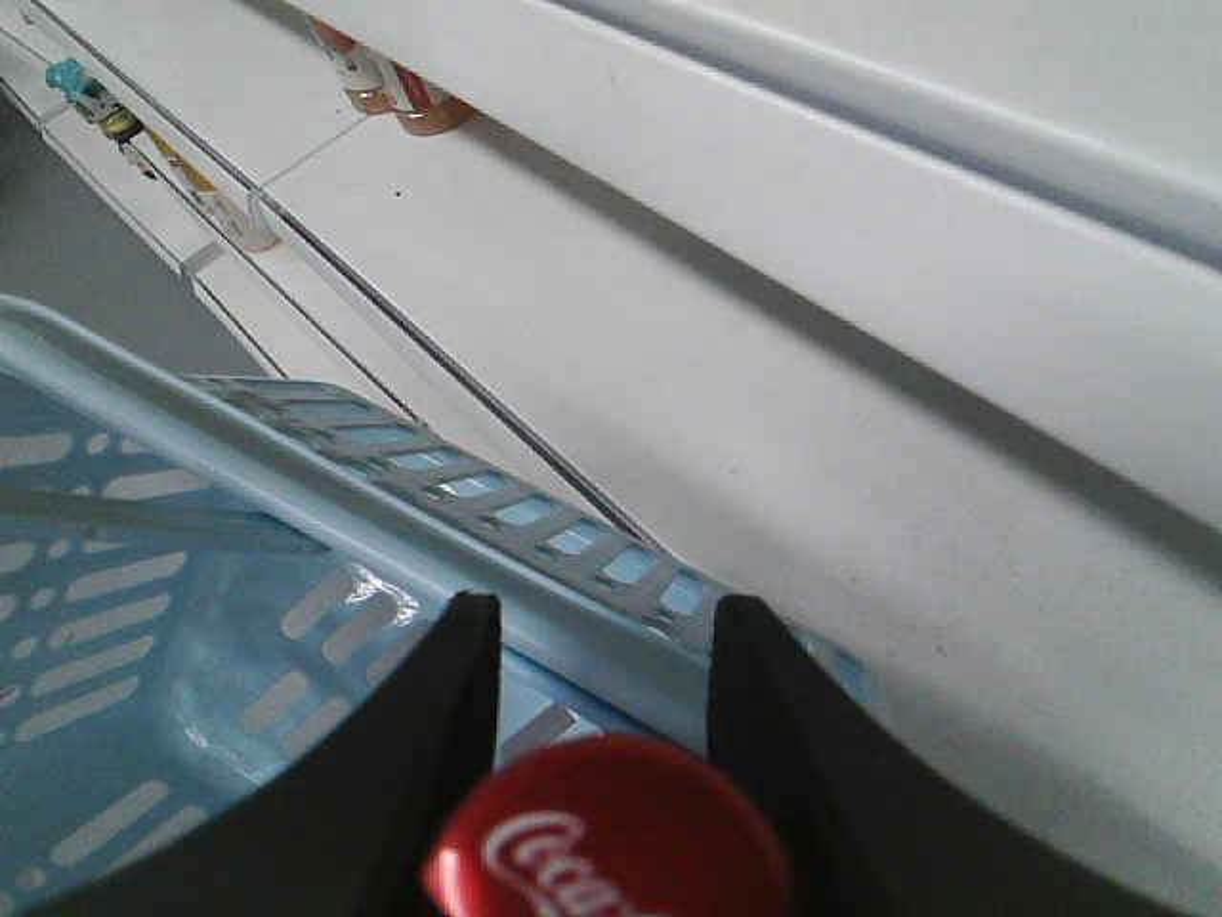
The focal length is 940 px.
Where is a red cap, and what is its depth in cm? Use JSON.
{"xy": [608, 826], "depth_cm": 7.1}
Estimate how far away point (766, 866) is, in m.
0.065
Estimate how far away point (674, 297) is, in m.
0.557
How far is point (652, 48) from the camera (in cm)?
15.9
